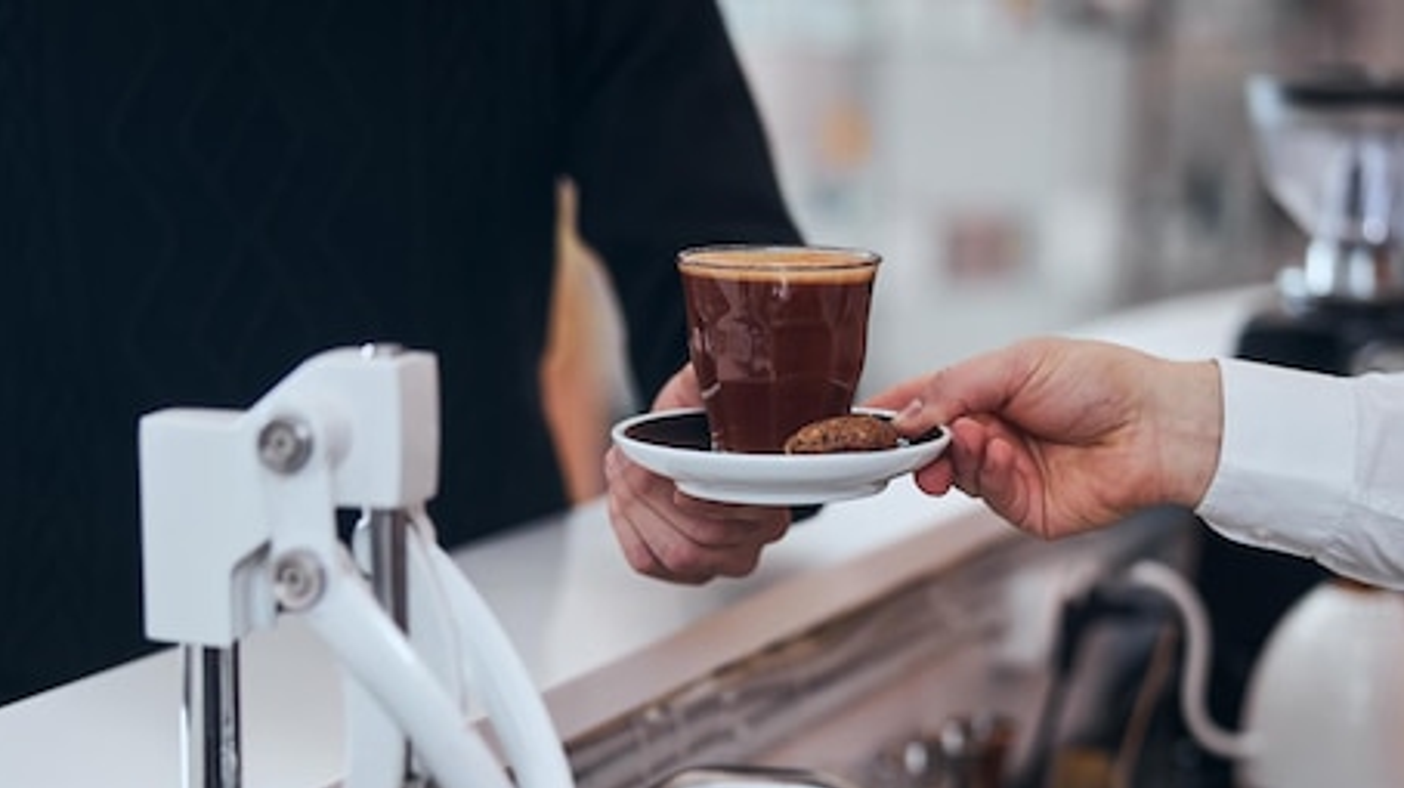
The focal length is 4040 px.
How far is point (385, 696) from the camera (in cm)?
144.4
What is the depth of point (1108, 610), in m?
2.618
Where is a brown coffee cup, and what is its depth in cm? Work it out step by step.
Pixel: (774, 338)
Edge pixels: (734, 449), (808, 248)
Size in the image = √((808 − 734)² + (449 − 248)²) = 214 px
Real size ≈ 9.3 cm
Depth = focal length × real size ÷ size in the image = 4040 × 9.3 ÷ 214 = 175.6 cm
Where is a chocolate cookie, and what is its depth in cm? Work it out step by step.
Pixel: (842, 434)
Edge pixels: (783, 446), (895, 431)
Size in the image = √((895 − 783)² + (446 − 431)²) = 113 px
Real size ≈ 4.9 cm
Depth = focal length × real size ÷ size in the image = 4040 × 4.9 ÷ 113 = 175.2 cm
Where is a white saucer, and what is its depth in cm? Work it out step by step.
Pixel: (765, 471)
Edge pixels: (616, 446), (935, 458)
Size in the image = √((935 − 616)² + (458 − 446)²) = 319 px
Real size ≈ 13.7 cm
Depth = focal length × real size ÷ size in the image = 4040 × 13.7 ÷ 319 = 173.5 cm
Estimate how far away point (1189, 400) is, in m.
1.959
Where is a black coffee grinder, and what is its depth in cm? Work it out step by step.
Pixel: (1340, 279)
Edge pixels: (1229, 718), (1396, 75)
Size in the image = √((1396 − 1229)² + (718 − 75)²) = 664 px
Real size ≈ 48.9 cm
Depth = focal length × real size ÷ size in the image = 4040 × 48.9 ÷ 664 = 297.5 cm
